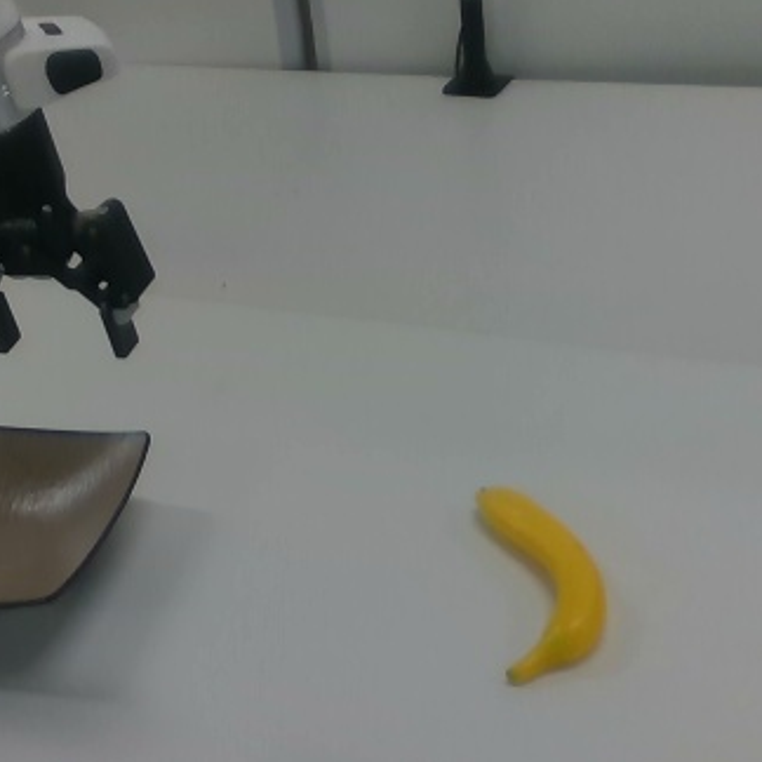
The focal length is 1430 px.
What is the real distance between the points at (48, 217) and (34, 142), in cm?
4.7
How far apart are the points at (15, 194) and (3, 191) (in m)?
0.007
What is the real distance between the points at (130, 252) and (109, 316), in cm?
4.6
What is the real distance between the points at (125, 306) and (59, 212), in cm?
7.4
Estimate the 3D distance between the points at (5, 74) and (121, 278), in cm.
13.9
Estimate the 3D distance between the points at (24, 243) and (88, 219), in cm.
4.3
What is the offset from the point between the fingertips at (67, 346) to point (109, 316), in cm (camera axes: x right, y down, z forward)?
3.3, -1.8, -4.7
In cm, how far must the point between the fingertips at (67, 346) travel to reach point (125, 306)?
6.6
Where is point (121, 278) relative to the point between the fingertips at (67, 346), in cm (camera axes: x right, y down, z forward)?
4.4, -3.9, -7.4
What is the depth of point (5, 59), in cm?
78.7
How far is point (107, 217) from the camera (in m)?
0.843
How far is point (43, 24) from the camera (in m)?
0.827
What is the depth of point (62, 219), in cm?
85.1
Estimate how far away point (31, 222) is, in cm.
85.6
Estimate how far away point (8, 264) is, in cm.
88.6
